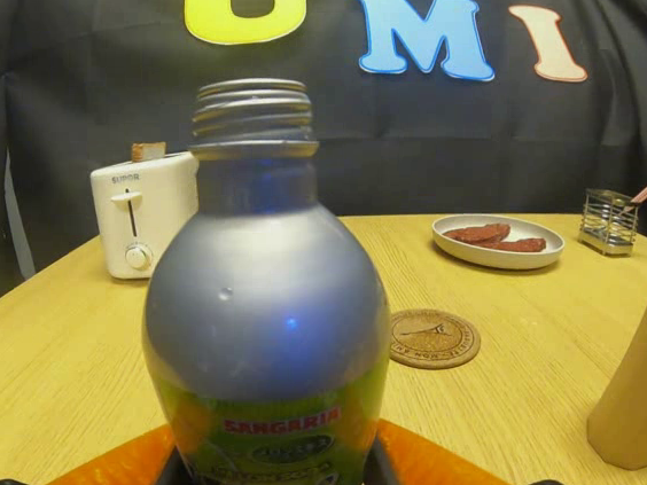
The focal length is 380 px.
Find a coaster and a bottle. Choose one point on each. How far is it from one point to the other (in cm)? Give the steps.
Coaster: at (436, 338), depth ≈ 27.9 cm
Bottle: at (267, 298), depth ≈ 7.6 cm
Offset across the image ≈ 13.7 cm
Depth offset = 27.9 − 7.6 = 20.3 cm
Distance = √(offset across the image² + depth offset²) = √(13.7² + 20.3²) = 24.5 cm
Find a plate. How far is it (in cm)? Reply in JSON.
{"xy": [482, 256], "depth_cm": 40.5}
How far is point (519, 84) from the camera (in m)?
0.662
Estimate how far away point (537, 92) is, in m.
0.663
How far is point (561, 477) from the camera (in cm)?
13.6
